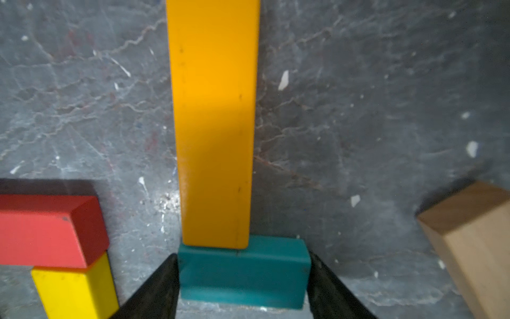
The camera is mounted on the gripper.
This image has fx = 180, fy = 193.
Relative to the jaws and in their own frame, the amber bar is 14 millimetres left, 69 millimetres up and 1 millimetre forward.
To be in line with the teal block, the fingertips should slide 3 millimetres left.
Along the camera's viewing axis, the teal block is 81 millimetres out.
